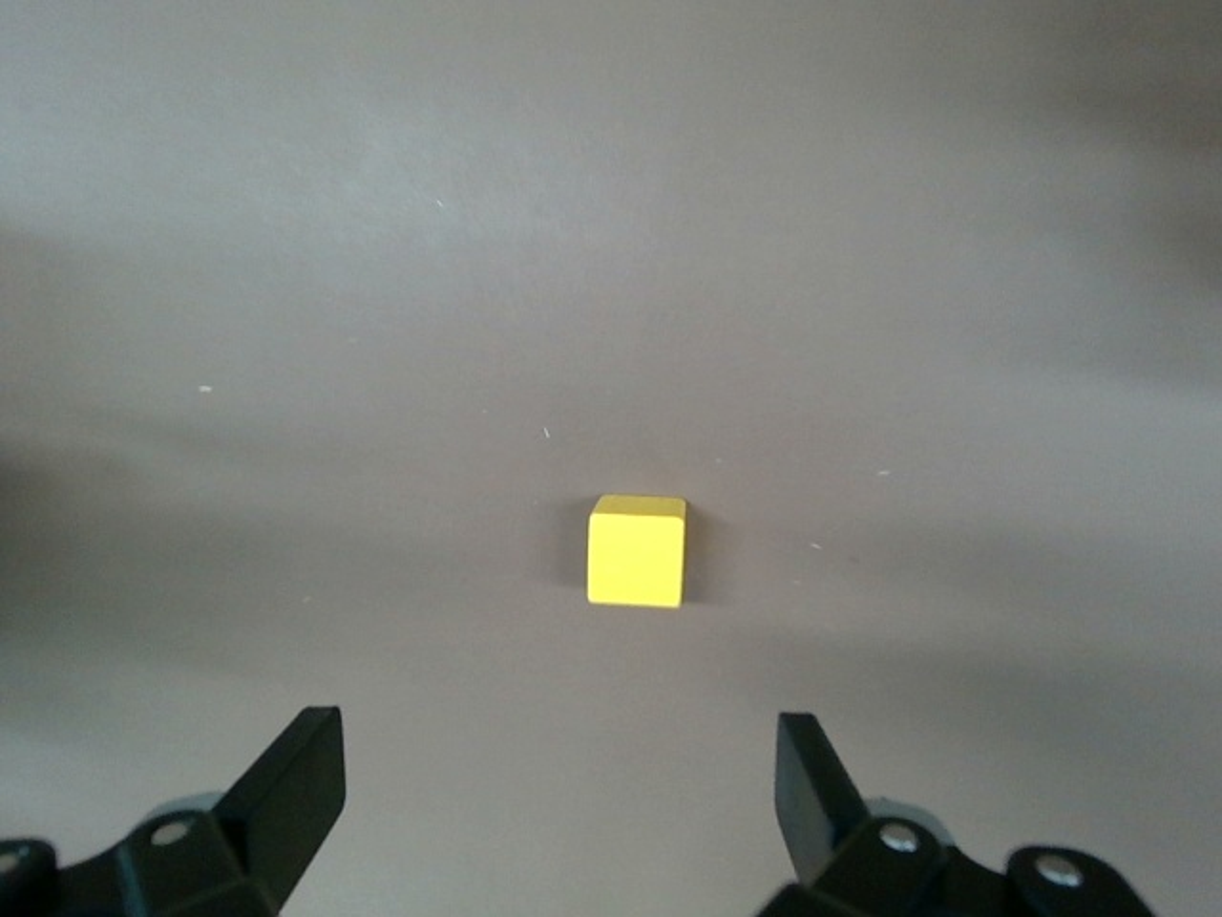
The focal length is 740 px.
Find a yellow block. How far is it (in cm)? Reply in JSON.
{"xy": [634, 530], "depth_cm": 39.5}
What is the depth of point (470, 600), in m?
0.464
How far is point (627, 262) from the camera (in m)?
0.415
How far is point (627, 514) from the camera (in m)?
0.399
